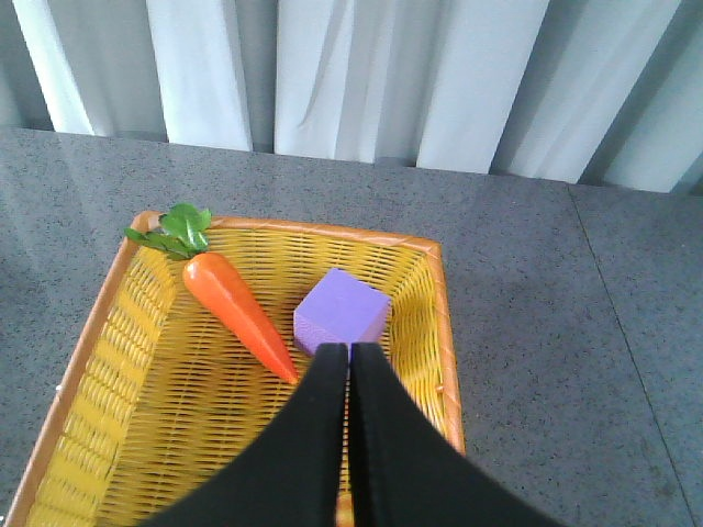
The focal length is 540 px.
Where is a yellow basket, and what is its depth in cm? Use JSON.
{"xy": [439, 318], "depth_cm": 46.7}
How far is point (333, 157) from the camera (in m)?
0.682
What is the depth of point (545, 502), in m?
0.442
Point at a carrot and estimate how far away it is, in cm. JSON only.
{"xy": [236, 314], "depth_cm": 46.4}
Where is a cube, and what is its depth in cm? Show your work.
Position in the image: (339, 310)
Edge pixels: (304, 298), (376, 342)
Size in pixels = sqrt((376 - 304)^2 + (342 - 298)^2) = 84 px
Actual size: about 7.7 cm
Depth = focal length * actual size / size in pixels = 540 * 7.7 / 84 = 49.5 cm
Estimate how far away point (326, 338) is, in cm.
44.6
